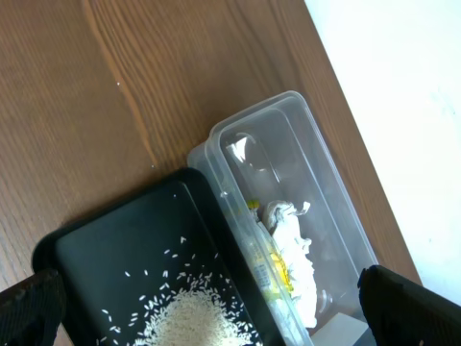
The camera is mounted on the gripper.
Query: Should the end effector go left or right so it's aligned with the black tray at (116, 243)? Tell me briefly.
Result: Left, judging by the image.
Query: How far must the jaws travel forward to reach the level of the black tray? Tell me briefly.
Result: 198 mm forward.
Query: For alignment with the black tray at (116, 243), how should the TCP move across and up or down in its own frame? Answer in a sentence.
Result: It's 101 mm left and 144 mm down.
